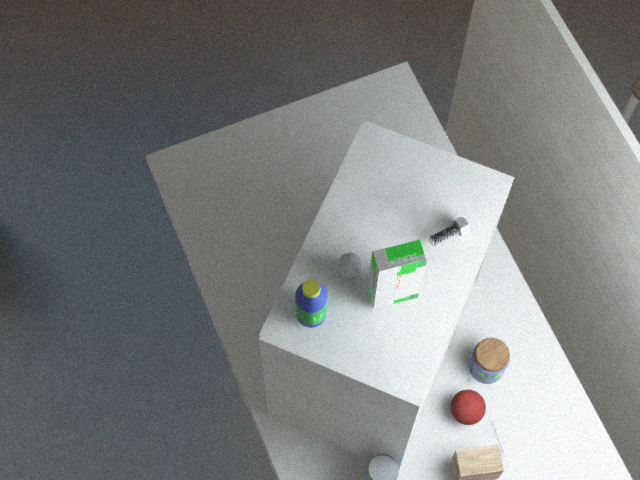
Tell me if the ball at pixel (350, 264) is farther away than the block at pixel (478, 463). (yes/no) Answer: no
Determine whether the bolt at pixel (452, 230) is positioned farther from the camera than the jar at pixel (489, 360). (yes/no) Answer: no
what depth is the spot at pixel (198, 49) at
Use m. Answer: ~3.96 m
Is the spot at pixel (411, 184) nearer the camera than the spot at pixel (443, 444), or is it the reverse? Answer: the spot at pixel (411, 184)
Taking 5 m as the threshold, is the spot at pixel (314, 359) beyond it from the camera? (yes/no) Answer: no
Estimate the camera's range to the spot at pixel (390, 420). Use m. Answer: ~2.08 m
From this vantage point, how far off is the spot at pixel (456, 405), in m? Answer: ~2.40 m
Check: the spot at pixel (283, 162) nearer than 1 m to camera? (yes/no) Answer: no
